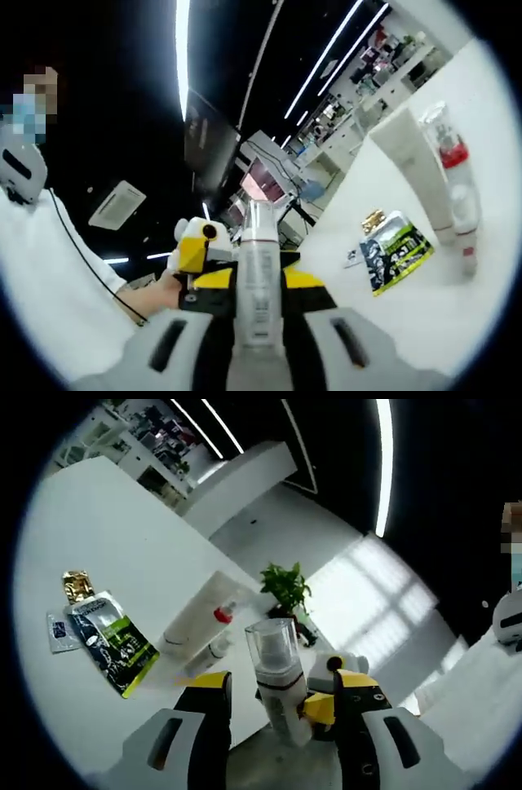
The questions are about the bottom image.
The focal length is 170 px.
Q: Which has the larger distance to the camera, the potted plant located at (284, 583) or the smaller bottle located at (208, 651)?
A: The potted plant.
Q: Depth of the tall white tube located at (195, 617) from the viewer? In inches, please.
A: 9.7 in.
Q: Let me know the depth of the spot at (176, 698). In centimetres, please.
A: 20.8 cm.
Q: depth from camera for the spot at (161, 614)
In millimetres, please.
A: 307 mm.
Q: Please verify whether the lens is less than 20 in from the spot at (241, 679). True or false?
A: True.
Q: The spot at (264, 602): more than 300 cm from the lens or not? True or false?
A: False.
